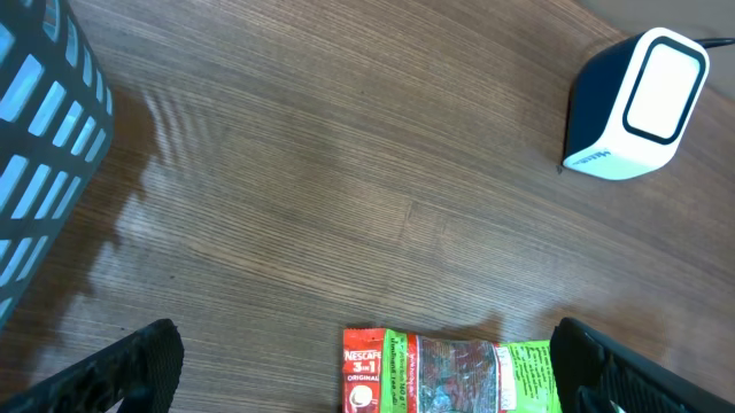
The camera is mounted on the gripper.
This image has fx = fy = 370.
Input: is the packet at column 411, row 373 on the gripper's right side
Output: Yes.
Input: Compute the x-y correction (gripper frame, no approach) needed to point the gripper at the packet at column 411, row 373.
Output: Right: 3.6 cm, then down: 18.4 cm.
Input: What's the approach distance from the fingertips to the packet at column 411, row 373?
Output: Approx. 14.3 cm.
